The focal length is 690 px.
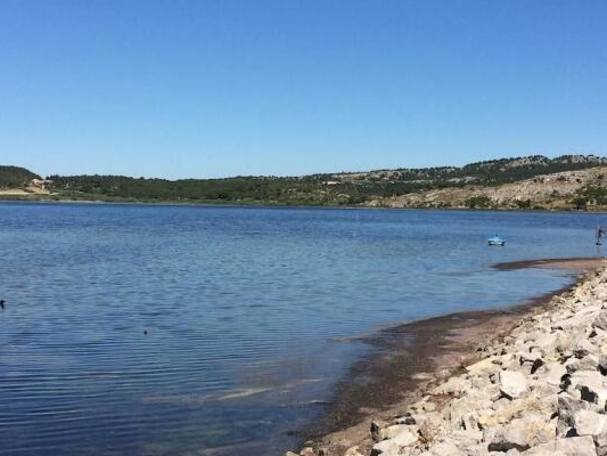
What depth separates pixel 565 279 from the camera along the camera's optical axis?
38.6 metres

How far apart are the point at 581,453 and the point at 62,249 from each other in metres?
53.5

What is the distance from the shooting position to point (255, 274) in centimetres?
3891

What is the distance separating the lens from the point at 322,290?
105ft

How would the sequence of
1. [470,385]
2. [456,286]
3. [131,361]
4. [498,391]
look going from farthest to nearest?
[456,286]
[131,361]
[470,385]
[498,391]

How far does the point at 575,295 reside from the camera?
2371 centimetres

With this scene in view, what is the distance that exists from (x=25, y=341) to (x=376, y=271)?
2562 centimetres

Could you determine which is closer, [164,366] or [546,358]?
[546,358]

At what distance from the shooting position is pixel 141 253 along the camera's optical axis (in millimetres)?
52514

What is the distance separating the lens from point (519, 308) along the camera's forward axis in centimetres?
2749

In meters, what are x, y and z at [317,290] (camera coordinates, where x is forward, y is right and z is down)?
(31.96, 0.63, 2.88)

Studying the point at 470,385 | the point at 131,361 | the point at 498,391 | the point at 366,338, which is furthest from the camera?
the point at 366,338

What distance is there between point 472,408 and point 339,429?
3.53 metres

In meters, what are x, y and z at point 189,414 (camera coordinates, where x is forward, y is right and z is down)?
(12.93, -2.14, 3.51)

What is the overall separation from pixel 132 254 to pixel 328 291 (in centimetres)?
2402

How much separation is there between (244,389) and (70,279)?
875 inches

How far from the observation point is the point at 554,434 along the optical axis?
6972 millimetres

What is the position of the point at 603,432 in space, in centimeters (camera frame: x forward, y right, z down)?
(617, 267, 182)

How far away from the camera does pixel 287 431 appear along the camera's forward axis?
12193 mm

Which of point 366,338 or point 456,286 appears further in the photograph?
point 456,286

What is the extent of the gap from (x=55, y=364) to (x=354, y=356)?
7524 mm

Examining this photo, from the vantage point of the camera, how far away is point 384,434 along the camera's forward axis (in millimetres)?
9831
